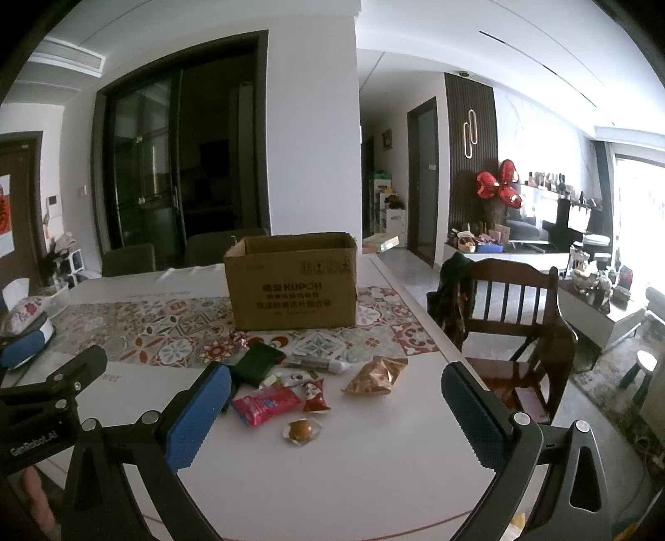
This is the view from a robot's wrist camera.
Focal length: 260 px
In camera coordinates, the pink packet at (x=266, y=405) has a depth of 27.6 centimetres.
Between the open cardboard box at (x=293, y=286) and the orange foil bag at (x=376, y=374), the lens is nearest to the orange foil bag.
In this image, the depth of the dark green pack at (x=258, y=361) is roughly 36.2 centimetres.
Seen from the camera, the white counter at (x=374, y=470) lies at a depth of 21.3 centimetres.
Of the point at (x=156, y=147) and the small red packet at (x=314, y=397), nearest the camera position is the small red packet at (x=314, y=397).
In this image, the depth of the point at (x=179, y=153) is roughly 141.6 centimetres.
